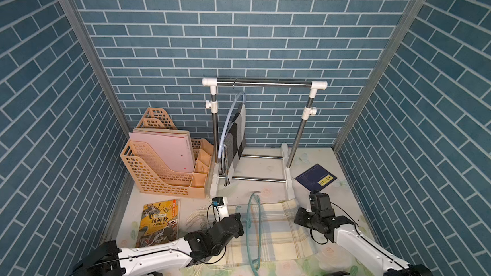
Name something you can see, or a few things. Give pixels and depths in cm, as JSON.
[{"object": "pink file folder", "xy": [175, 152], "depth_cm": 92.3}]
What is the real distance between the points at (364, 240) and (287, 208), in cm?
42.9
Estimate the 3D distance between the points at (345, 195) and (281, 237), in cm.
42.5
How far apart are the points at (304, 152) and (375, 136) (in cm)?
36.4
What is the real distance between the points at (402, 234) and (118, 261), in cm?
96.8
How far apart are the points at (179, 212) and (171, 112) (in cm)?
50.3
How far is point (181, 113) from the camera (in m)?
1.089
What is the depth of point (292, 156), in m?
1.012
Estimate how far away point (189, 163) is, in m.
0.982
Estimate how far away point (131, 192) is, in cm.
104.5
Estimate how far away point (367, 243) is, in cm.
52.3
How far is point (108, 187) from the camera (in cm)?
99.0
